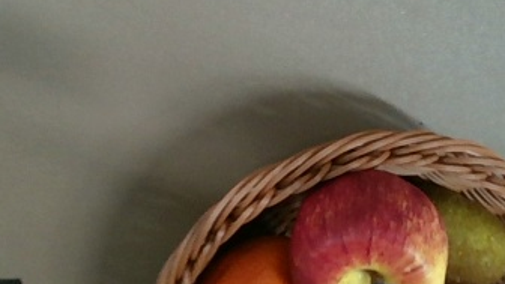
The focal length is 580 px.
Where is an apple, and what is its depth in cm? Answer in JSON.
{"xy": [367, 227], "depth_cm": 24.4}
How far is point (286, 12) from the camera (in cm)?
31.6
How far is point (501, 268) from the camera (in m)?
0.308
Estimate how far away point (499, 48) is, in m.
0.340
